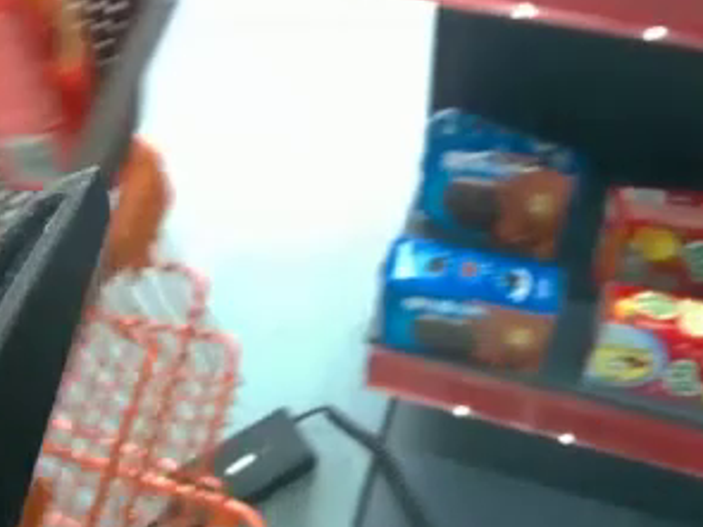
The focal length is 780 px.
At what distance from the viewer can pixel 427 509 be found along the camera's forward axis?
1002 mm

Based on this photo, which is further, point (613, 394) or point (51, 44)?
point (613, 394)

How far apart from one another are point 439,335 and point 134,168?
325 millimetres

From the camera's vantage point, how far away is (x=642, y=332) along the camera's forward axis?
61.7 centimetres

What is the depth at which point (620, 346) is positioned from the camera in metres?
0.634

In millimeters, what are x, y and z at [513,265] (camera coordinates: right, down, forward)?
(130, 2, 628)

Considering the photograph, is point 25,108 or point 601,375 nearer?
point 25,108

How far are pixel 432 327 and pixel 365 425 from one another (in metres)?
0.482

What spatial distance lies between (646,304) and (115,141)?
17.49 inches

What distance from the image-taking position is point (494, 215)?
69.2cm

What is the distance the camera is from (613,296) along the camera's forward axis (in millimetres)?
635

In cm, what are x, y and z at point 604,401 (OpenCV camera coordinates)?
(21.4, 11.7, 66.5)

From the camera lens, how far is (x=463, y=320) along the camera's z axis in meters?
0.640

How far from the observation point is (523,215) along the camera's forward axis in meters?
0.683

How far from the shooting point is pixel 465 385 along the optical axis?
68.7cm

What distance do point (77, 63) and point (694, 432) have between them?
1.832ft

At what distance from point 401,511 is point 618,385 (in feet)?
1.419

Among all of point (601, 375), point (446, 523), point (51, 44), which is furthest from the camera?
point (446, 523)

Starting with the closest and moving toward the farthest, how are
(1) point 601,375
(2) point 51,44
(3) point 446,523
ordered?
1. (2) point 51,44
2. (1) point 601,375
3. (3) point 446,523

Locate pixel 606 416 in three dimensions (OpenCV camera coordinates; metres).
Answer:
(0.219, 0.130, 0.674)

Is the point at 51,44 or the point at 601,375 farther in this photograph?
the point at 601,375

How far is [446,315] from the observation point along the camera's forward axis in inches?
25.19

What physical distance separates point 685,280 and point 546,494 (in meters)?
0.451
